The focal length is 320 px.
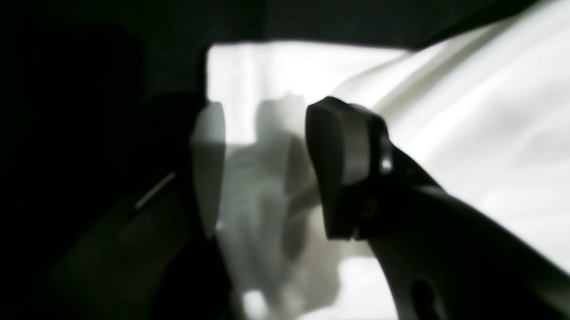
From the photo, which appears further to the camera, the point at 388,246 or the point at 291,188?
the point at 291,188

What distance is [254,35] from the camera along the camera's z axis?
138mm

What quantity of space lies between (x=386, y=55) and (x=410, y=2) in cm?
2.8

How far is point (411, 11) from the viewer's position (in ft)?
0.489

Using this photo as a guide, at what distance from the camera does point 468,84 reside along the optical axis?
0.147m

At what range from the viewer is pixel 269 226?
13.8 centimetres

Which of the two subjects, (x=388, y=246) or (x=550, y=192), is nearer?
(x=388, y=246)

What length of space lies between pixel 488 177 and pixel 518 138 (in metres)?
0.023

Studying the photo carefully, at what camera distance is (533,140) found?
15.4cm

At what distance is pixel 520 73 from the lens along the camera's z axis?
0.150m

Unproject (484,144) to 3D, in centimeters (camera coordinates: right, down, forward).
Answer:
(9.4, -0.8, 15.1)

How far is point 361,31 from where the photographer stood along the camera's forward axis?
0.479ft

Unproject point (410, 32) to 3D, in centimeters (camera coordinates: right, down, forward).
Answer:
(6.0, -6.1, 15.0)

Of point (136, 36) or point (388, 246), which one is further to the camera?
point (136, 36)

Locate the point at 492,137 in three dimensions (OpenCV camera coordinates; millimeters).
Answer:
(98, -11, 152)

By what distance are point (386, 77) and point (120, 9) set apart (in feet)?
0.388

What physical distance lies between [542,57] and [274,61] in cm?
13.1

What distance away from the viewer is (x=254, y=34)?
0.138 metres

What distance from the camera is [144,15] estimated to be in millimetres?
130

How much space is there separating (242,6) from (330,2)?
1.57 inches

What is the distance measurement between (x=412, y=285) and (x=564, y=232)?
14.4cm
